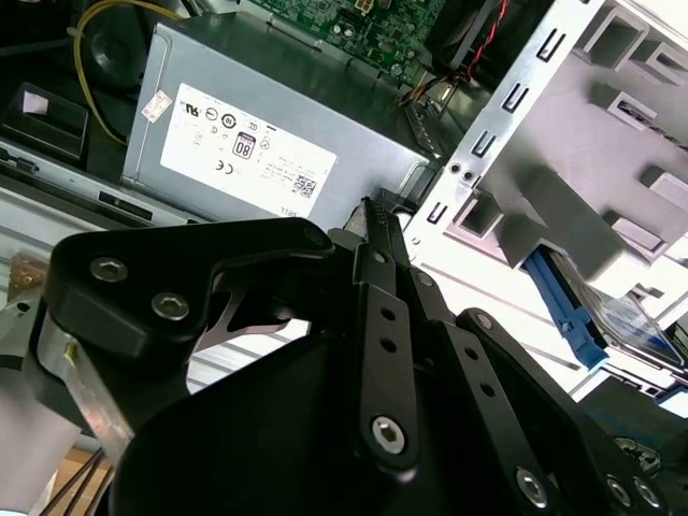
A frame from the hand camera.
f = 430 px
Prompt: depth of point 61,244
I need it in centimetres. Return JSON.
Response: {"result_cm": 7.6}

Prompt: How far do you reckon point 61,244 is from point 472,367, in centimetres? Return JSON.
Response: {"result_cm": 8.2}

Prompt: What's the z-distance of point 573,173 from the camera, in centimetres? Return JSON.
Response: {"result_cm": 35.7}

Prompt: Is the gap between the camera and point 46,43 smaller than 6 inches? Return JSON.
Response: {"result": false}

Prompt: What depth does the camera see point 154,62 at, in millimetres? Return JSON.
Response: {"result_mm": 184}

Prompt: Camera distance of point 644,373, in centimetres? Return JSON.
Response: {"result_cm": 27.4}

